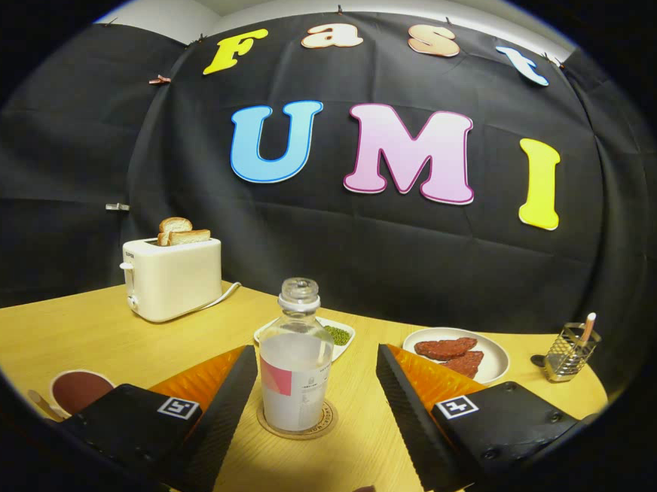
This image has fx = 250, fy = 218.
In this image, the toaster at pixel (x=172, y=277) is behind the round coaster at pixel (x=325, y=421) by roughly twenty-one centimetres.
distance from the toaster at pixel (x=172, y=277) to the point at (x=155, y=166) is roughly seventy-eight centimetres
The estimated depth of the point at (x=374, y=399) from the camera is twenty-three centimetres.
The distance between the lens and the point at (x=155, y=166) is eighty-three centimetres.
In this image, the depth of the point at (x=179, y=250) is roughly forty-two centimetres.
The real-world distance between the point at (x=305, y=90) and the round coaster at pixel (x=325, y=421) is approximately eighty-seven centimetres.
Seen from the camera, the point at (x=167, y=290) lies at a depth of thirty-nine centimetres.
